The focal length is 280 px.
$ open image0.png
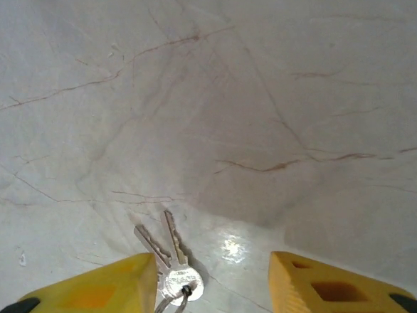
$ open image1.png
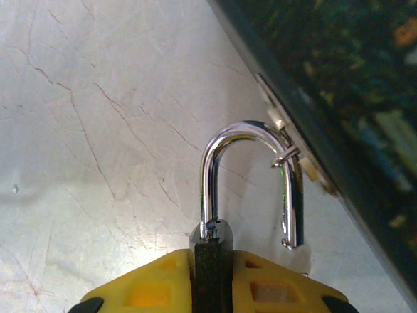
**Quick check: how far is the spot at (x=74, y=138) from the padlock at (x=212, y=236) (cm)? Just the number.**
9.4

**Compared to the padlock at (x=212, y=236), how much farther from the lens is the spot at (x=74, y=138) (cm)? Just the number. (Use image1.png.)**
6.0

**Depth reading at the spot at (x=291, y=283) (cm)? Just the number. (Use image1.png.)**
7.0

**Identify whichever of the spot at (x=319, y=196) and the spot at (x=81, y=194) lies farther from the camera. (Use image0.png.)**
spot at (x=81, y=194)

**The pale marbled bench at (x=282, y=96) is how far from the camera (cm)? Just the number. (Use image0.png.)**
9.3

